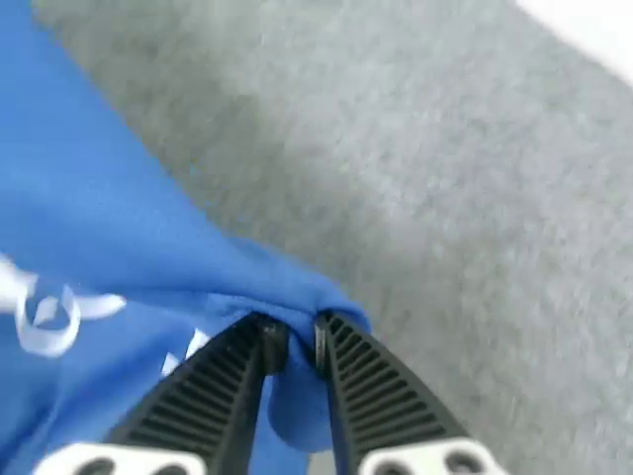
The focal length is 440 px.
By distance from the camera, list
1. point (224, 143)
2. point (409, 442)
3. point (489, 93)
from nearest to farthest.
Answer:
point (409, 442) → point (224, 143) → point (489, 93)

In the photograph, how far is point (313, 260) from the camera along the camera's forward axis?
0.24m

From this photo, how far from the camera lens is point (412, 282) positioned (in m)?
0.25

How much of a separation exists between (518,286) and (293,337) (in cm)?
18.4

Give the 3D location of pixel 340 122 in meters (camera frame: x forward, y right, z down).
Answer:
(0.254, 0.009, -0.066)

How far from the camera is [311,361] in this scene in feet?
0.42

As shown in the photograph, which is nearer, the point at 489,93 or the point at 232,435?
the point at 232,435

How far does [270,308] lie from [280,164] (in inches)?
5.02

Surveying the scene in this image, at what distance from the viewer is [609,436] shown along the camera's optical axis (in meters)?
0.26

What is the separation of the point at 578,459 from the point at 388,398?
0.750ft

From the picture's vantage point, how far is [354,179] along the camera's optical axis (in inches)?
9.90

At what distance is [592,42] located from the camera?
0.30 meters

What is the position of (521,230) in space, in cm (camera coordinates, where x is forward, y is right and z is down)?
(27.0, 11.9, -0.5)

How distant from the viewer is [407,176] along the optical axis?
0.26 m

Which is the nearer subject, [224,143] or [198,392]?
[198,392]

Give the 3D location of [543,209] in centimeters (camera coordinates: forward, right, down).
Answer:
(27.6, 13.4, -1.8)

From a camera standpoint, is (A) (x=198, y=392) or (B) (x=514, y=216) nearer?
(A) (x=198, y=392)

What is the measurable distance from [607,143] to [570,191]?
0.156 feet

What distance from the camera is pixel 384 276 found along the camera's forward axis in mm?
247

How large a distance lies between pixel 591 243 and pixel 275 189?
200 millimetres

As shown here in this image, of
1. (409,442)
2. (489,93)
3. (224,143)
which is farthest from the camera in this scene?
(489,93)

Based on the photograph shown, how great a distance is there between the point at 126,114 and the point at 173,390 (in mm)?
181

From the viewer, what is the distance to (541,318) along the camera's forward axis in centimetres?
26.4
